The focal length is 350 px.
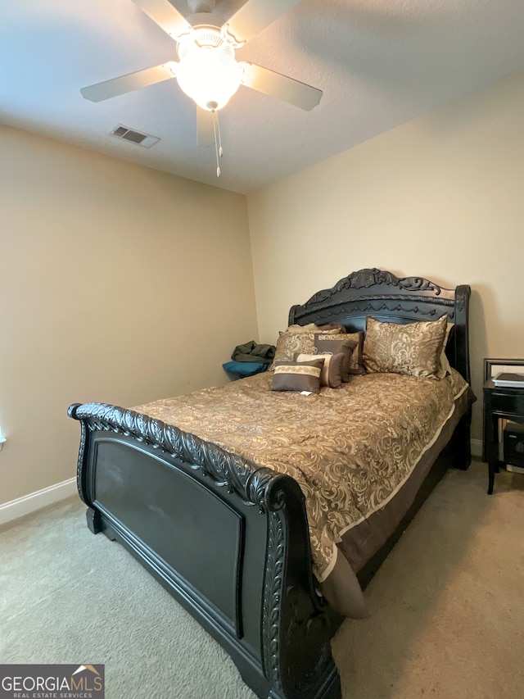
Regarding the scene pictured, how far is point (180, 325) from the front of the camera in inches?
133

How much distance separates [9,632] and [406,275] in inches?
128

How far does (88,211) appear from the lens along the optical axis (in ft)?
9.07

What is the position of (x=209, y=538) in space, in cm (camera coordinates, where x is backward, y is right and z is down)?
(-131, -20, 70)

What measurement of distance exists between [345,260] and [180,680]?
303 cm

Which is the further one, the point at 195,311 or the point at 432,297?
the point at 195,311

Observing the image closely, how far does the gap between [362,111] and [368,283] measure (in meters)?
1.27

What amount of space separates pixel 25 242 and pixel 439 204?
3.03 meters

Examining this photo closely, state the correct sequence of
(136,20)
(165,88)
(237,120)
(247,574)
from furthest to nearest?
1. (237,120)
2. (165,88)
3. (136,20)
4. (247,574)

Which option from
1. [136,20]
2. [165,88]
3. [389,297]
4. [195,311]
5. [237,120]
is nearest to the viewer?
[136,20]

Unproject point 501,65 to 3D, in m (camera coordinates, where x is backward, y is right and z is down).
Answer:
(-2.16, 1.47, -1.74)

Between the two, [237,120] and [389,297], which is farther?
[389,297]

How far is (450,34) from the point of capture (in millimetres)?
1818

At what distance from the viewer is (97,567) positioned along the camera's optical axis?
1.88 m

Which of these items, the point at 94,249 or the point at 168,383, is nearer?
the point at 94,249

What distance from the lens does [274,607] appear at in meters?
1.01

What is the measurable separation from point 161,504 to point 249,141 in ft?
8.69

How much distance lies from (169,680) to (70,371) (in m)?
2.09

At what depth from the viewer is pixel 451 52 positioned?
1970 mm

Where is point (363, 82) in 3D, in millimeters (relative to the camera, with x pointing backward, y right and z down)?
(-2160, 621, -1640)

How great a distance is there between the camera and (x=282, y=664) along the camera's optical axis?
102cm

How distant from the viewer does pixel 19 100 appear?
2102 millimetres

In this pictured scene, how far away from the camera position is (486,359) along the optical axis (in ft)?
8.47
